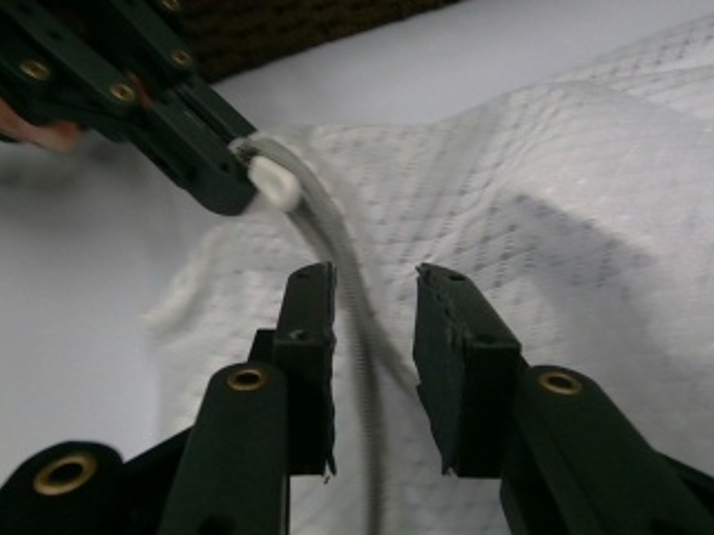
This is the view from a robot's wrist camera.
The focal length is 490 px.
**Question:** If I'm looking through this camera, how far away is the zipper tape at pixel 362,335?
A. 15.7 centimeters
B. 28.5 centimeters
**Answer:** A

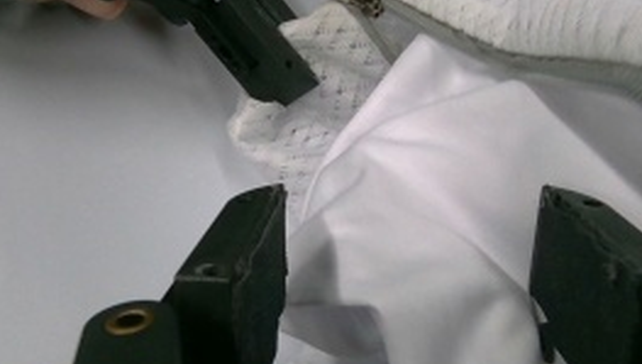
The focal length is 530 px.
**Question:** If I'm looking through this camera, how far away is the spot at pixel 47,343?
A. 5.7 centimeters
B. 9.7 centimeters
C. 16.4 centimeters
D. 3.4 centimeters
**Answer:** C

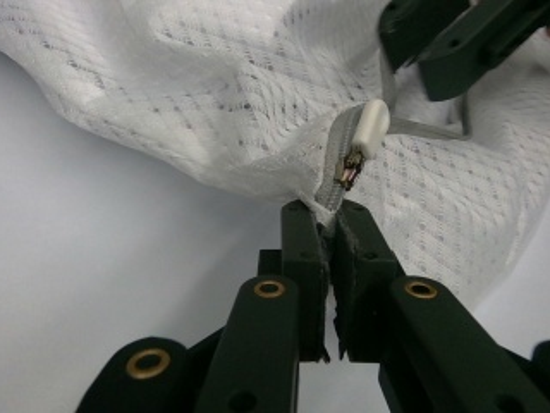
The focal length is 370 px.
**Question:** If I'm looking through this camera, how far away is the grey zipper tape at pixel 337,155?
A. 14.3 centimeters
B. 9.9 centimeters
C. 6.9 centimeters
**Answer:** B

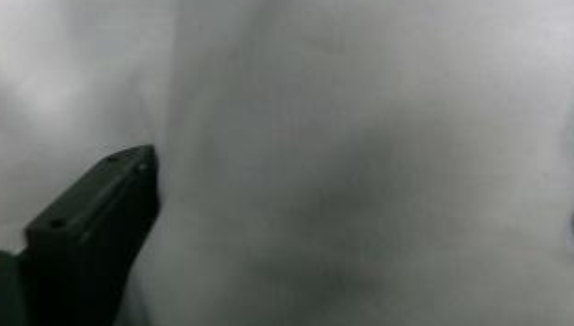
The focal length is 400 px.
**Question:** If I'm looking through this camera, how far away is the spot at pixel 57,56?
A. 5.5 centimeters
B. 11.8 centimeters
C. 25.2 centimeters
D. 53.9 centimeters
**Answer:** B

